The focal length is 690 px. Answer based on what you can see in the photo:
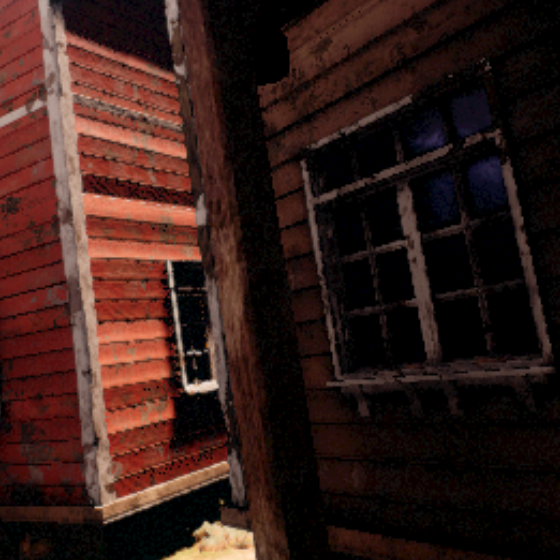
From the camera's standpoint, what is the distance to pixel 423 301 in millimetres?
3833

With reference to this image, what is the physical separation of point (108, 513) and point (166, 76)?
506 centimetres

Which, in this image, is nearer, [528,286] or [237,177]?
[237,177]

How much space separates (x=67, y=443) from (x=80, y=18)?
4.44m

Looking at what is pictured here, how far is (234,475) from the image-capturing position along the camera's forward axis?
5216 mm

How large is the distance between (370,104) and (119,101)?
4270mm

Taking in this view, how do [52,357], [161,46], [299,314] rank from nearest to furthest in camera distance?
[299,314]
[52,357]
[161,46]

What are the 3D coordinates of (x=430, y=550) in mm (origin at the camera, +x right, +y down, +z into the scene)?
(756, 1385, 3741)

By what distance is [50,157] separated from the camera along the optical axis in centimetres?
672

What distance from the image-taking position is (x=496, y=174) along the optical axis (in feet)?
11.8

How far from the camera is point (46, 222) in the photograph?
22.1ft

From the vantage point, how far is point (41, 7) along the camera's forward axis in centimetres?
677

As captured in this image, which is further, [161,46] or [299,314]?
[161,46]

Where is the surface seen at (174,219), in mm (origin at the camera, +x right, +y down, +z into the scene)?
(-1251, -719, 7903)

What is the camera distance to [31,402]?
6829 mm

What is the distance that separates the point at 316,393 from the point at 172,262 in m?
3.65

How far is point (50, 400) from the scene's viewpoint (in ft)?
21.9

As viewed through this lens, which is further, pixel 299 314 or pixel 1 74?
pixel 1 74

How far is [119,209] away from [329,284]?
3543mm

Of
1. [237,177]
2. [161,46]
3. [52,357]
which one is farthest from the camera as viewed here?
[161,46]

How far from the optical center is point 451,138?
3641 millimetres

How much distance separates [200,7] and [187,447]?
6.09 m

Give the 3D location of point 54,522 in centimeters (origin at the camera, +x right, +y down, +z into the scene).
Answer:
(-226, 238, 678)
